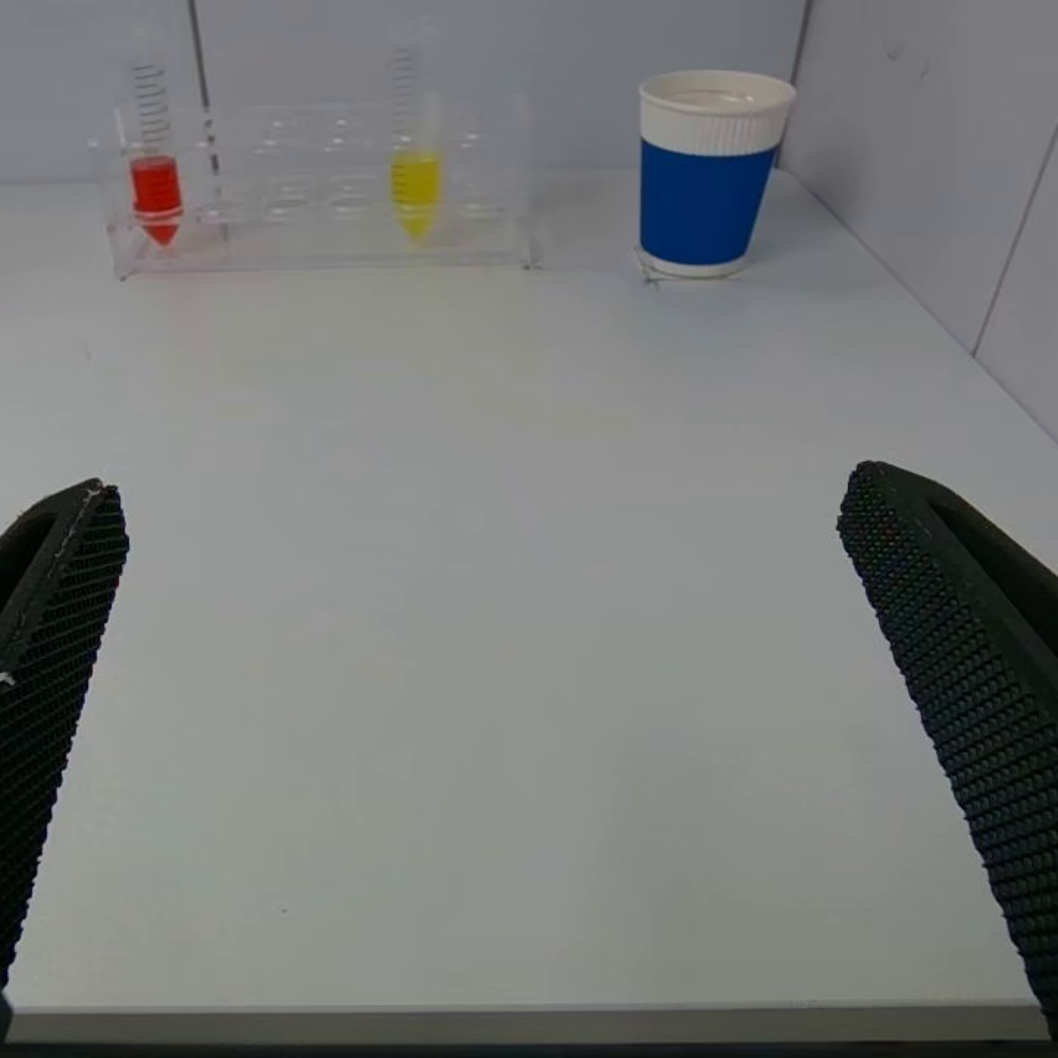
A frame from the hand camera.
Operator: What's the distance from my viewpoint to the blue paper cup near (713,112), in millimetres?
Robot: 460 mm
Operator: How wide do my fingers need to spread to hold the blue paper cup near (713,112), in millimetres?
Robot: 63 mm
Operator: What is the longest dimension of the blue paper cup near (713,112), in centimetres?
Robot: 11.2 cm
